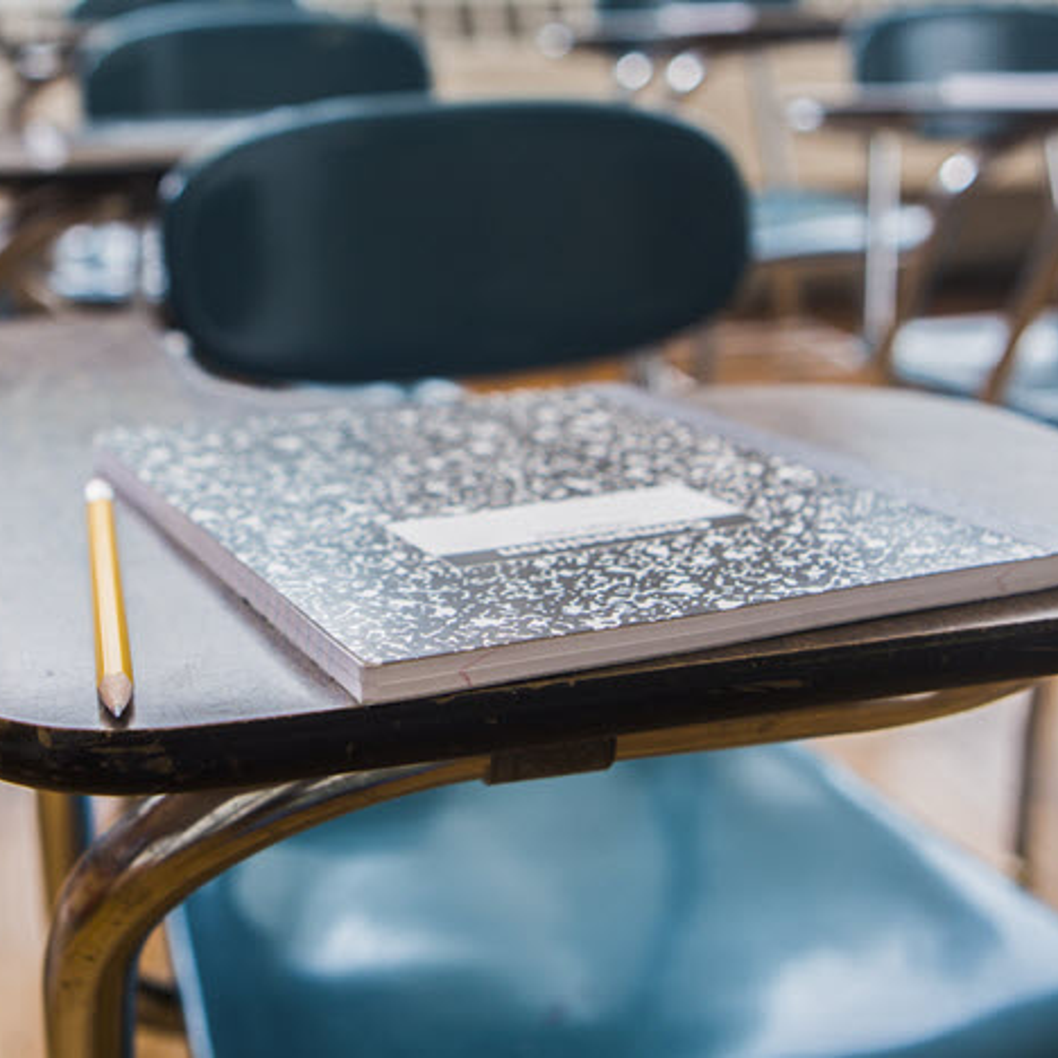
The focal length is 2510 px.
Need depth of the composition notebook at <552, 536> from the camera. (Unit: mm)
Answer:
765 mm
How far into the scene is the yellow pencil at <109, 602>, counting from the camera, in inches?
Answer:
28.8 in
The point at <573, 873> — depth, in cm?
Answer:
100.2 cm
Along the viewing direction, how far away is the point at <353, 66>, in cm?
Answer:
205.9 cm
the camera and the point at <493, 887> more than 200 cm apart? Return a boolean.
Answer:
false
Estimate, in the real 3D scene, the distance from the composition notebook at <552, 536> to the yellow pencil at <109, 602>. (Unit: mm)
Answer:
135 mm
